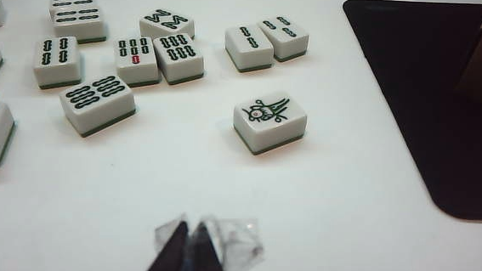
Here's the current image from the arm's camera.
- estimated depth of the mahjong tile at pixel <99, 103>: 27.2 centimetres
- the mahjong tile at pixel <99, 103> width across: 4.8 centimetres
